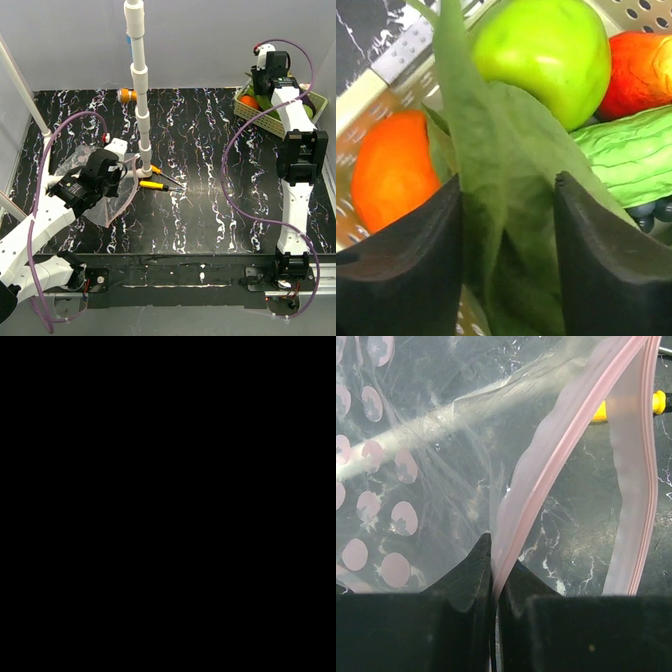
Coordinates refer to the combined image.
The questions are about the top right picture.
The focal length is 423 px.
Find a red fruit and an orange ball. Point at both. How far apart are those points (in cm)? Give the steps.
Red fruit: pixel (652, 66), depth ~ 21.1 cm
Orange ball: pixel (393, 169), depth ~ 18.2 cm
Offset in the image plane ~ 13.1 cm
Depth offset = 21.1 - 18.2 = 2.9 cm
Total distance = sqrt(offset in the image plane**2 + depth offset**2) = sqrt(13.1**2 + 2.9**2) = 13.4 cm
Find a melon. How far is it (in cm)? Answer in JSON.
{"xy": [545, 52], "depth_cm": 19.2}
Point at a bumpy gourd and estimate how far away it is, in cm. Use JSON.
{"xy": [667, 144], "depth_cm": 20.6}
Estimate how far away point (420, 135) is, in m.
0.191
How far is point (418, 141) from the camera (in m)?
0.189
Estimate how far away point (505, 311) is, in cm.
12.8
